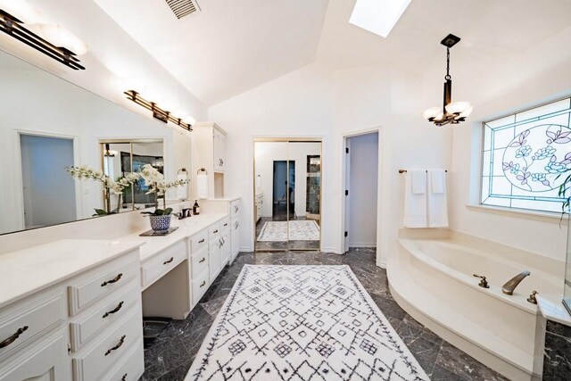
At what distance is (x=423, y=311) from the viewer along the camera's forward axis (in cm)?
176

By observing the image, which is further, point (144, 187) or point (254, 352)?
point (144, 187)

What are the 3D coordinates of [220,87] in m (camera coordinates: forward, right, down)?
(3.09, -1.02, -1.62)

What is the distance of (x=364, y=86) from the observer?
3.10 metres

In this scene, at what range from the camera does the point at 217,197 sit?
11.3 ft

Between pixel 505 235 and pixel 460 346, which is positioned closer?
pixel 460 346

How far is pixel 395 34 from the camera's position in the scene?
230 cm

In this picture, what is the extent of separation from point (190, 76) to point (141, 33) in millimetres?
777

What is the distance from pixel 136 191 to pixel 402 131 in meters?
3.39

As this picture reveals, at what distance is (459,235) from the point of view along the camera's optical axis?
269 cm

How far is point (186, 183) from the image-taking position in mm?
2596

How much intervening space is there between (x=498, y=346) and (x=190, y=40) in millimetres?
3691

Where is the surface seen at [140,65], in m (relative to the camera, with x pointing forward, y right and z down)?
(1.96, -1.44, -1.24)

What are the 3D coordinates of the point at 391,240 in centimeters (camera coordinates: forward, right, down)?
(292, 157, 74)

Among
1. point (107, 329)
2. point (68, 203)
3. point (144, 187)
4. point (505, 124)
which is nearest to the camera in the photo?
point (107, 329)

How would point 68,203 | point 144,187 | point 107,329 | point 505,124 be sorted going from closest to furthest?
point 107,329 < point 68,203 < point 144,187 < point 505,124

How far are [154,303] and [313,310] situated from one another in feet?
4.97

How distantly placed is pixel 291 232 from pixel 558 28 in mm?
3921

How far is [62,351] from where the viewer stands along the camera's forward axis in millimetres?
823

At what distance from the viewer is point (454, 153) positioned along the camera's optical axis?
280 centimetres

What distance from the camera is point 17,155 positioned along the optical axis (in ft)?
3.40

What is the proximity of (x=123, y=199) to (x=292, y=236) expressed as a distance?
9.46 feet
